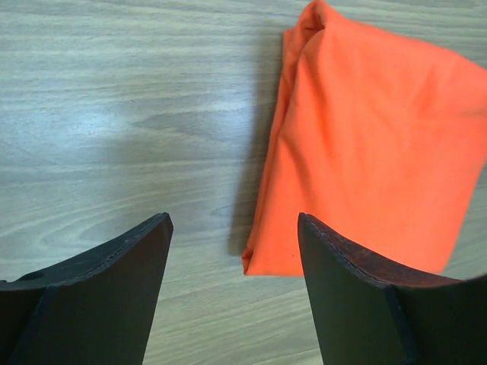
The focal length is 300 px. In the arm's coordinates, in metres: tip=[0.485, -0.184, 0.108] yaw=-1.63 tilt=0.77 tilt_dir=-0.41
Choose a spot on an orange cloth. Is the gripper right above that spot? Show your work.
Orange cloth: at (377, 144)
Going straight down, the gripper lands at: (202, 188)
Gap right in the image ≈ 0.138 m
Gap up in the image ≈ 0.032 m
Image right, in the arm's axes = (cos(yaw), sin(yaw)) = (cos(-1.63), sin(-1.63)) = (-0.059, -0.998)
Image up, in the arm's axes = (-sin(yaw), cos(yaw)) = (0.998, -0.059)
Move = gap right · image right + gap up · image up = 0.138 · (-0.059, -0.998) + 0.032 · (0.998, -0.059) = (0.024, -0.140) m
Target = tip + move = (0.485, -0.184) + (0.024, -0.140) = (0.509, -0.324) m
Distance to move = √(0.024² + (-0.140)²) = 0.142 m
Lined up (within 0.02 m)? 0.142 ≥ 0.02, so no
